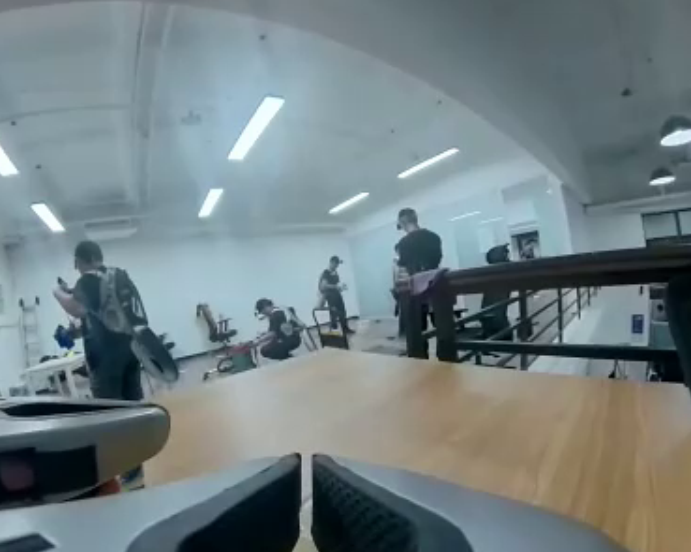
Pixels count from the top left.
- Which is the far one, the point at (506, 145) or the point at (427, 397)?
- the point at (506, 145)
- Range to the point at (152, 246)? Round it.
- approximately 5.0 meters
- What depth does the camera see the point at (253, 247) at? Round it.
- approximately 6.1 meters
- Please report the distance between the lens and the point at (371, 107). Round it.
- approximately 4.0 meters
- For this image, is the point at (264, 174) less than 2 meters away from the camera?
- no
- Need depth of the point at (276, 259) from the camera. Round it.
- approximately 6.3 meters
